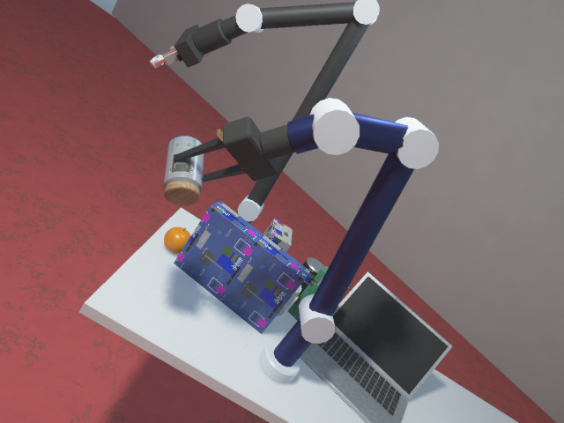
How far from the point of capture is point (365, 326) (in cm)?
127.4

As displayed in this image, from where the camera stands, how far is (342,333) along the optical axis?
1276 millimetres

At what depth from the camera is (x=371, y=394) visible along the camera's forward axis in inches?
44.39

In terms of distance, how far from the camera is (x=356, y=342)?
1265mm

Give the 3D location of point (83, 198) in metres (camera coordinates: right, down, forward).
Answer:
(-0.969, -0.062, 2.207)

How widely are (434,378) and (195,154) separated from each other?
111.7cm

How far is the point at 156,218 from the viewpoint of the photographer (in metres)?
2.425

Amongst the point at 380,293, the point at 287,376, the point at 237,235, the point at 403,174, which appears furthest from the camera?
the point at 380,293

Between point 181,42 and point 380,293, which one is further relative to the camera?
point 380,293

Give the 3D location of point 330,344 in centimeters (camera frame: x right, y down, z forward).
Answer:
(13.5, 36.6, 120.8)

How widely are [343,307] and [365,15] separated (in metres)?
0.792

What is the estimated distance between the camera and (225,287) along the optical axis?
109.6 cm

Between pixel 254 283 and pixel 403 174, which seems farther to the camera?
pixel 254 283

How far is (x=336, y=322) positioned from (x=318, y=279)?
18.1 centimetres

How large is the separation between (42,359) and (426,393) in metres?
1.199

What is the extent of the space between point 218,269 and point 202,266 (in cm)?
4.3

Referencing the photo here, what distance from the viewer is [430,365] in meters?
1.224

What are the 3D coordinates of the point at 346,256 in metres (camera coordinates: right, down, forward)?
(0.129, 0.091, 0.872)

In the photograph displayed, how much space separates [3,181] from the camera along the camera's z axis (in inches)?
78.10

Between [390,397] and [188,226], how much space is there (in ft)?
2.430

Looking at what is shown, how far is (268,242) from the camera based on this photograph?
107.3 cm

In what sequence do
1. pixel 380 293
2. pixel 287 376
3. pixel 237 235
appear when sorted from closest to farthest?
pixel 287 376
pixel 237 235
pixel 380 293
